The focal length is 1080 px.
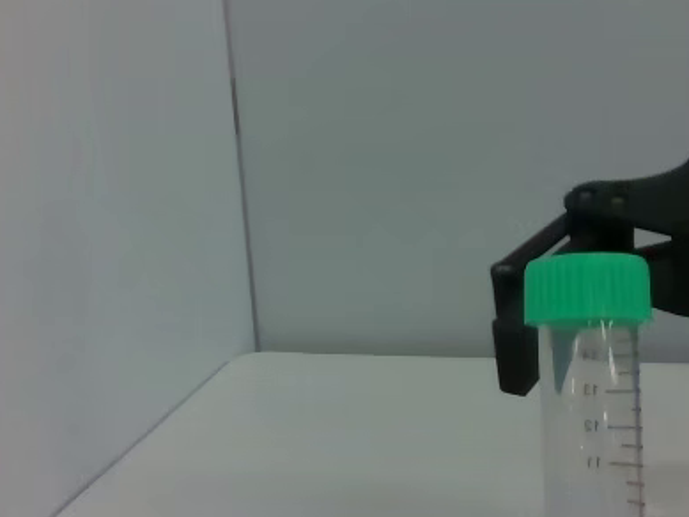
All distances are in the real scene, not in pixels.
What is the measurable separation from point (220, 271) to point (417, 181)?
6.33 inches

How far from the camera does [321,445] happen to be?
0.687m

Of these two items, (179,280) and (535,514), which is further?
(179,280)

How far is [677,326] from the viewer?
79.8 cm

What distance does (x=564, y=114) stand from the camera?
75.9 centimetres

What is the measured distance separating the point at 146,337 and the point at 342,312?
0.193 metres

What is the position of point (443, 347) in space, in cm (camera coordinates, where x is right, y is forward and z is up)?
(7.7, 83.3, -6.9)

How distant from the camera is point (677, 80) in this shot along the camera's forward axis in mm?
736

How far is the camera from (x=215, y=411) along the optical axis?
2.460ft

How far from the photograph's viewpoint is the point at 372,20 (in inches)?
30.31

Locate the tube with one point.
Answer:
(592, 471)

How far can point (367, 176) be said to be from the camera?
0.805 meters

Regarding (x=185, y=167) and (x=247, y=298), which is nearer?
(x=185, y=167)

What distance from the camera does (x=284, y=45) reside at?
79.0 cm

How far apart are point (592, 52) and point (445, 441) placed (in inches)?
11.18

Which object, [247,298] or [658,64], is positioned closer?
[658,64]

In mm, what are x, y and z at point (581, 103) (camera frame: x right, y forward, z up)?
(164, 755, 108)

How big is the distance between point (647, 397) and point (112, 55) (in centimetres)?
41.5
